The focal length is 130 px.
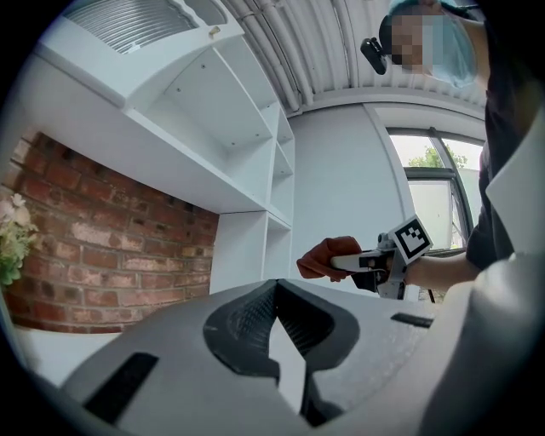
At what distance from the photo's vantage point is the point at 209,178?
24.8 centimetres

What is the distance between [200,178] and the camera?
0.813 feet

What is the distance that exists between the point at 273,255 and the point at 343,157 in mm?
1054

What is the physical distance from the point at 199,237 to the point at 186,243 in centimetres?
6.6

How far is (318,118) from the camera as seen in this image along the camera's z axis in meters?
1.250

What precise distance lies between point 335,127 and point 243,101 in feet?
4.097

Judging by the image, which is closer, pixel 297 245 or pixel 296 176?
pixel 297 245

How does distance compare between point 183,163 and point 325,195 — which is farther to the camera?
point 325,195

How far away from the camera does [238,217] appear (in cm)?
46.9

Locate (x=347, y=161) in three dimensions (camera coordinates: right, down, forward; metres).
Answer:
(0.666, -0.500, 1.021)

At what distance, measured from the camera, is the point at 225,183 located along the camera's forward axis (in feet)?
0.878

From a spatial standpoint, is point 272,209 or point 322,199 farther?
point 322,199

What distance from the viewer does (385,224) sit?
794mm

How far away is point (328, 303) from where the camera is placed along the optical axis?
0.065 metres

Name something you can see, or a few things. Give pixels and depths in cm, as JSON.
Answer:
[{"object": "cloth", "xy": [324, 256], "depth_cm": 25.8}]

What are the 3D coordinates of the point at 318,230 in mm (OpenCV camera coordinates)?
(355, 110, 986)

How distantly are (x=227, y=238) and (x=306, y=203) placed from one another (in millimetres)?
785

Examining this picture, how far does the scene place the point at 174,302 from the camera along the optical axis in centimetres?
36.4
